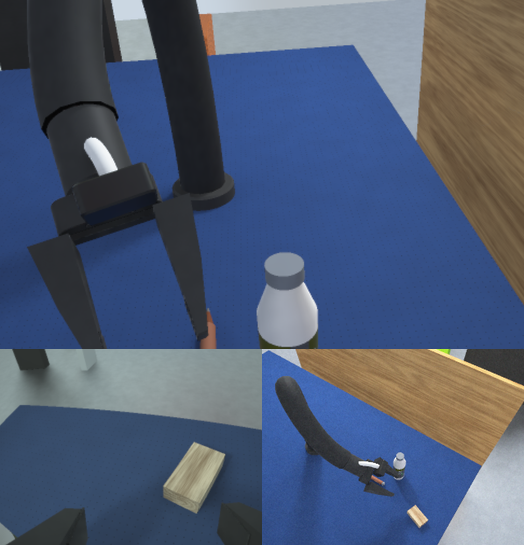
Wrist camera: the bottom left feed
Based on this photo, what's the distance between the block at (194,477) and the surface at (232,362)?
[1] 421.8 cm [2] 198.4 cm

[2] 198.4 cm

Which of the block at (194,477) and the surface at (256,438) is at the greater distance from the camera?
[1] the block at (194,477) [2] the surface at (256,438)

[2] the surface at (256,438)

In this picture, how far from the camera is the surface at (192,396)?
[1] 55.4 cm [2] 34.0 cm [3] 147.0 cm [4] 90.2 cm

[3] 147.0 cm

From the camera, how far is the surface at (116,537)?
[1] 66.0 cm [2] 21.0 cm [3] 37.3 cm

[2] 21.0 cm

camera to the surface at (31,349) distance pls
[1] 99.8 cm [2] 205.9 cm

[2] 205.9 cm

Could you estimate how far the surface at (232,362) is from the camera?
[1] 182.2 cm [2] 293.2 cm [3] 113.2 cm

[1] 182.2 cm

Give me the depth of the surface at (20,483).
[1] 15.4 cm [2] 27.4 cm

[2] 27.4 cm

